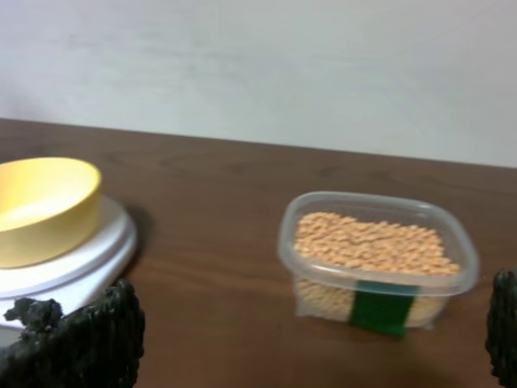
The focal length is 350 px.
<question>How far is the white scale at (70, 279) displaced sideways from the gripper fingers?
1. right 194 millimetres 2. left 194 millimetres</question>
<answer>2</answer>
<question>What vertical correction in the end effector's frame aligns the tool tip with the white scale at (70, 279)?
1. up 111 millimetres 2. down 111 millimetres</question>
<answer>2</answer>
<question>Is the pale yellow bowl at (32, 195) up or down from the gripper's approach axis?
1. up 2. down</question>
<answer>2</answer>
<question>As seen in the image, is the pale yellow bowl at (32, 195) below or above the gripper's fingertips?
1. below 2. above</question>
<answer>2</answer>
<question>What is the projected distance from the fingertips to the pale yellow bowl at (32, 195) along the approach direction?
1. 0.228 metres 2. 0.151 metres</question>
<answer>1</answer>
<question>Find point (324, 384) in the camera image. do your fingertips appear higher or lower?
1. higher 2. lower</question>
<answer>1</answer>
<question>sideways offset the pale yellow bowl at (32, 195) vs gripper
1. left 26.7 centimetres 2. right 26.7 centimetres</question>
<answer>1</answer>
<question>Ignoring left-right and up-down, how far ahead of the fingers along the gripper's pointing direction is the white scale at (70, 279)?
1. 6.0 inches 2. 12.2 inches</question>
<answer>1</answer>
